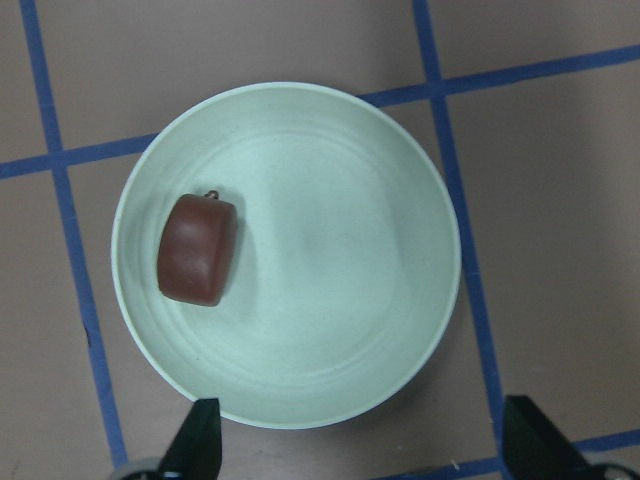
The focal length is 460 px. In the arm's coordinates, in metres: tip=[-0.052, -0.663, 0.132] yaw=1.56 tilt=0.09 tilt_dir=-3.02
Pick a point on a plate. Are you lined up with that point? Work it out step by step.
Plate: at (334, 309)
Spot straight below the gripper: (345, 331)
Gap right in the picture ≈ -0.006 m
Gap up in the picture ≈ 0.014 m
Picture right, in the arm's axes = (cos(yaw), sin(yaw)) = (cos(1.56), sin(1.56)) = (0.011, 1.000)
Picture up, in the arm's axes = (-sin(yaw), cos(yaw)) = (-1.000, 0.011)
Move = gap right × picture right + gap up × picture up = -0.006 × (0.011, 1.000) + 0.014 × (-1.000, 0.011) = (-0.014, -0.006) m
Goal = tip + move = (-0.052, -0.663) + (-0.014, -0.006) = (-0.066, -0.669) m
Length of the move = √((-0.014)² + (-0.006)²) = 0.015 m
Lined up (within 0.02 m)? 0.015 < 0.02, so yes
